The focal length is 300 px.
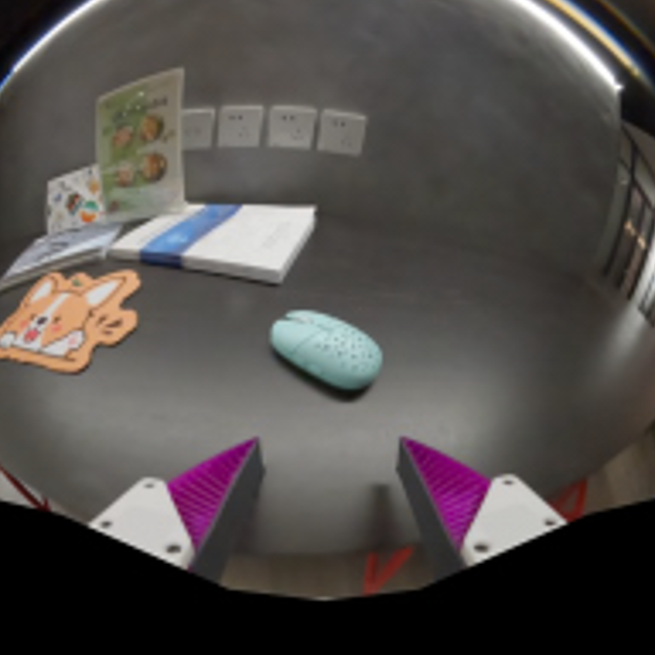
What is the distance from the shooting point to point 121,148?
1.285 feet

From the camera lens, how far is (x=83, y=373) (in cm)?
20.9

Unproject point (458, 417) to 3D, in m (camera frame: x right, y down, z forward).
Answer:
(0.117, 0.080, 0.239)

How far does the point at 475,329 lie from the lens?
0.35 meters

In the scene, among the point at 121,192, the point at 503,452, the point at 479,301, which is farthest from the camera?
the point at 121,192

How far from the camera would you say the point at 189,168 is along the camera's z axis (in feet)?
1.68

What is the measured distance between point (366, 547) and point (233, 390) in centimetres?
15.8

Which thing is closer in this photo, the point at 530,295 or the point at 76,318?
the point at 76,318

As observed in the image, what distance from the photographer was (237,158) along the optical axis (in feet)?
1.69

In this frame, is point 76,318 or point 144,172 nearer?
point 76,318

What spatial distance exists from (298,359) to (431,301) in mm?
224

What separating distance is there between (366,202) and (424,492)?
1.981 feet

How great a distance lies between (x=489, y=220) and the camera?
0.63m

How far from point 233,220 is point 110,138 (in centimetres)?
35.0

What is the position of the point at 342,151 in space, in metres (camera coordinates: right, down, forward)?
(0.032, -0.354, 0.527)

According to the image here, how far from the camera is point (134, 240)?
1.278 ft

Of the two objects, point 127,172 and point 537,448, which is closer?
point 537,448

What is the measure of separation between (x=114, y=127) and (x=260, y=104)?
0.31 metres

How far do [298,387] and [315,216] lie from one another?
1.514 ft

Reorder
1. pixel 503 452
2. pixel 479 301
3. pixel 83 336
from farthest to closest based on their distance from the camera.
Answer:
pixel 479 301 → pixel 83 336 → pixel 503 452

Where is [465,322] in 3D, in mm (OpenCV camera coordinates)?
(181, -7, 363)

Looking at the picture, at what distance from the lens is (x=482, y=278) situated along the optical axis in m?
0.49

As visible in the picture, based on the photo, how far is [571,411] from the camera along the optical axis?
252 mm
